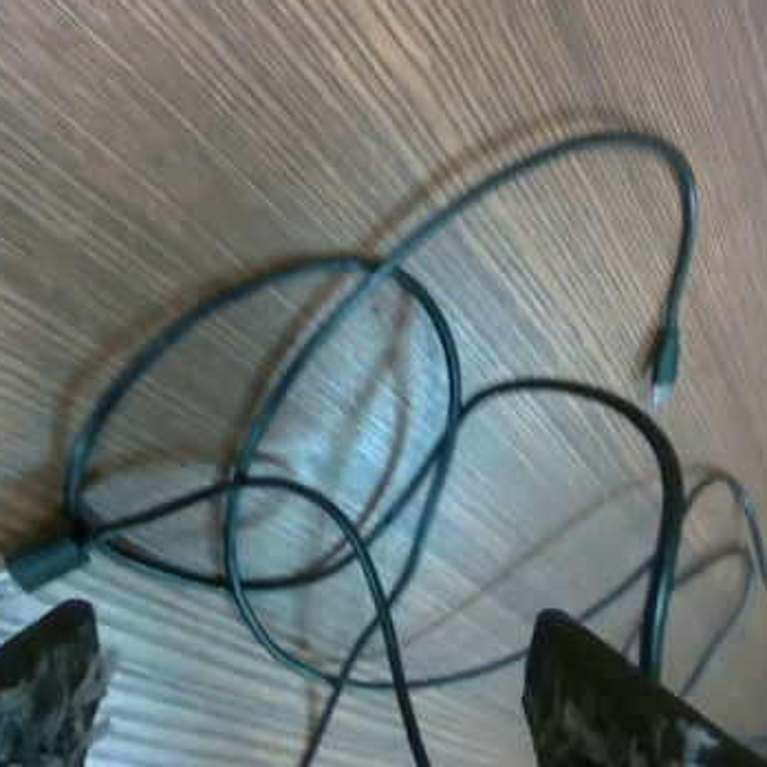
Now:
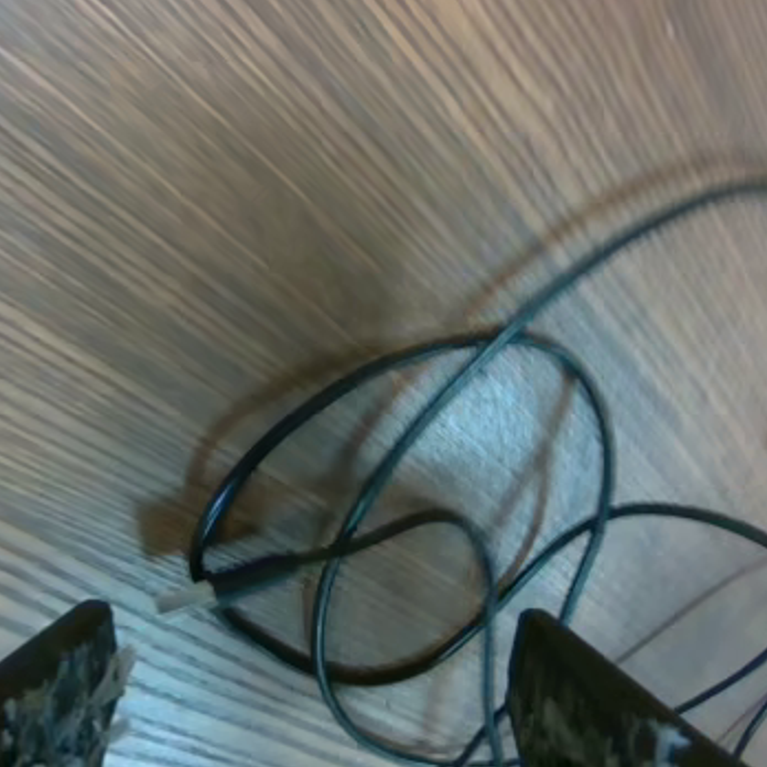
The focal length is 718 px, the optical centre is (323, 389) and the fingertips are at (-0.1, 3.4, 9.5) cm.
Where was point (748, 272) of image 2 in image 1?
[608, 218]
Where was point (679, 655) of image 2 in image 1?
[563, 574]
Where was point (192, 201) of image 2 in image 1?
[98, 139]
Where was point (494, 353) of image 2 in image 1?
[377, 284]
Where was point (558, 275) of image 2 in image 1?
[436, 213]
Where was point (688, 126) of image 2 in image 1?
[550, 82]
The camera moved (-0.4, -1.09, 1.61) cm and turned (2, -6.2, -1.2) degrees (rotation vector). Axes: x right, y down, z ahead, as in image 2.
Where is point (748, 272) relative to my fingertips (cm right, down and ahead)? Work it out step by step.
Same point in image 1: (608, 218)
Lens distortion: small
Without the rotation = (608, 218) rotated by (-2, 6.2, 1.2) degrees = (703, 243)
Parallax in x = 703 - 748 = -45 px
Pixels from centre = 703 - 323 = 380 px
Depth = (focal length × move right - pixels from centre × move ahead) / parallax = (718 × (-0.4) - 380 × 1.61) / (-45) = (-287.2 - 611.8) / (-45) = -899 / (-45) = 20.0 cm
Right of the camera ≈ 12.0 cm
Down from the camera ≈ -3.3 cm
From the fingertips = (right, down, depth) - fingertips = (12.0, -3.3, 20.0) - (-0.1, 3.4, 9.5) = (12.1, -6.7, 10.5) cm
Between the fingers? no
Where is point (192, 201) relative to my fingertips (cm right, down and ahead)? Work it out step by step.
Same point in image 1: (98, 139)
Lens distortion: small
Without the rotation = (98, 139) rotated by (-2, 6.2, 1.2) degrees = (188, 169)
Parallax in y = 169 - 201 = -32 px
Pixels from centre = 169 - 389 = -220 px
Depth = (focal length × move down - pixels from centre × move ahead) / parallax = (718 × (-1.09) - (-220) × 1.61) / (-32) = (-782.62 - (-354.2)) / (-32) = -428.42 / (-32) = 13.4 cm
Right of the camera = (x - centre x) × depth / focal length = (192 - 323) × 13.4 / 718 = -2.4 cm
Down from the camera = (y - centre y) × depth / focal length = (201 - 389) × 13.4 / 718 = -3.5 cm
From the fingertips = (right, down, depth) - fingertips = (-2.4, -3.5, 13.4) - (-0.1, 3.4, 9.5) = (-2.3, -6.9, 3.9) cm
Between the fingers? no
